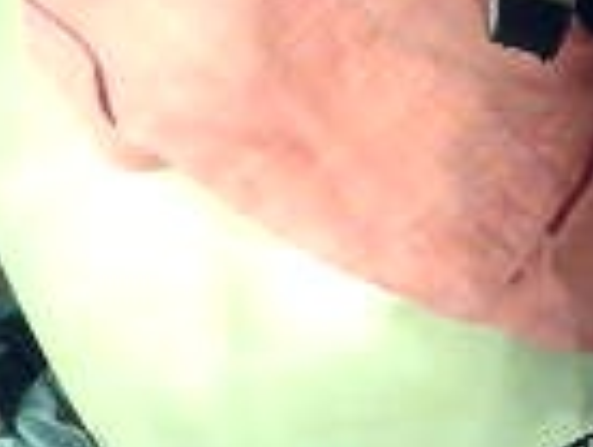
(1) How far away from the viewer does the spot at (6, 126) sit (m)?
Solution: approx. 0.206 m
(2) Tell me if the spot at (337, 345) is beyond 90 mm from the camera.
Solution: yes
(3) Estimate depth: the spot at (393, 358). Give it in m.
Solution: approx. 0.128 m
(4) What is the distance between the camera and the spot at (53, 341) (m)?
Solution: approx. 0.262 m
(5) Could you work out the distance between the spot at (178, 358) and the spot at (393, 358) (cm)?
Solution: approx. 12.7 cm
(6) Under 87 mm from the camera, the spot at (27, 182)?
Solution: no
